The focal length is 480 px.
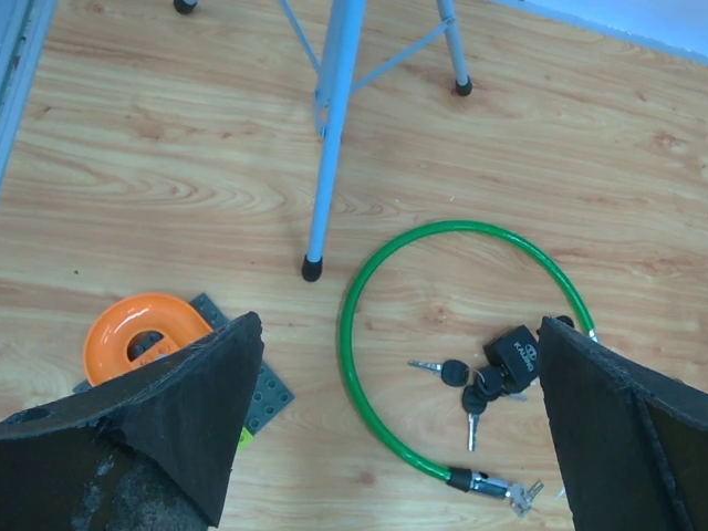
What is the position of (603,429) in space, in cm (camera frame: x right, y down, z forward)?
(5.2, 3.4, 9.5)

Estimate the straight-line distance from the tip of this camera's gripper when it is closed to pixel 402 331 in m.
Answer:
0.337

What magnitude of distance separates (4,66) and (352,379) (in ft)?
1.441

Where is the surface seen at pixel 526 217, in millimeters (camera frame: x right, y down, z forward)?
(201, -56, 543)

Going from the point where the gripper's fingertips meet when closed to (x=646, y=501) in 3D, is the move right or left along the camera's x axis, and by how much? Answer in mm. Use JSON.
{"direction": "right", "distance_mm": 37}

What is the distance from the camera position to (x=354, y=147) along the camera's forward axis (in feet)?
1.723

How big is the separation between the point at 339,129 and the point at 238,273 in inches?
7.11

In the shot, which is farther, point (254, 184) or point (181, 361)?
point (254, 184)

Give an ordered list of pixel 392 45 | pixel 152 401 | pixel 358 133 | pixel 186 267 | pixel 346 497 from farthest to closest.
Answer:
1. pixel 392 45
2. pixel 358 133
3. pixel 186 267
4. pixel 346 497
5. pixel 152 401

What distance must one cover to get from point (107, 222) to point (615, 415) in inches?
18.32

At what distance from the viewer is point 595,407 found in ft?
0.324

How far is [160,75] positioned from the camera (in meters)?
0.506

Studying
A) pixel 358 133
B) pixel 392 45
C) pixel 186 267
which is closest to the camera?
pixel 186 267

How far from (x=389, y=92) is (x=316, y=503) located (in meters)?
0.437

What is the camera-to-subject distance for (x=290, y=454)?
0.433m

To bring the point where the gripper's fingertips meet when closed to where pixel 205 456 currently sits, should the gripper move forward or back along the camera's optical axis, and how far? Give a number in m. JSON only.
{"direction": "back", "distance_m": 0.038}

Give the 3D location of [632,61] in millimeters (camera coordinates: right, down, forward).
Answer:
(398, -293, 645)

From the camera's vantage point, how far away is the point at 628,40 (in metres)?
0.654

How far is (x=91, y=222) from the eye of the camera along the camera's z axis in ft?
1.496

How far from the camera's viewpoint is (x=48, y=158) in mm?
465

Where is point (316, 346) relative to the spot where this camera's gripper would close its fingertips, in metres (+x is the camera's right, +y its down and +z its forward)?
(-0.048, 0.059, 0.313)

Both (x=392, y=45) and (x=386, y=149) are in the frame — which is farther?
(x=392, y=45)

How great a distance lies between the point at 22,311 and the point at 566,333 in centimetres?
45.4

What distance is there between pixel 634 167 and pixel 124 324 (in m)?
0.612

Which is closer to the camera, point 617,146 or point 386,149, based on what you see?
point 386,149

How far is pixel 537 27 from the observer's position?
0.625 metres

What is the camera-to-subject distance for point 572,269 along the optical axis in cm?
53.6
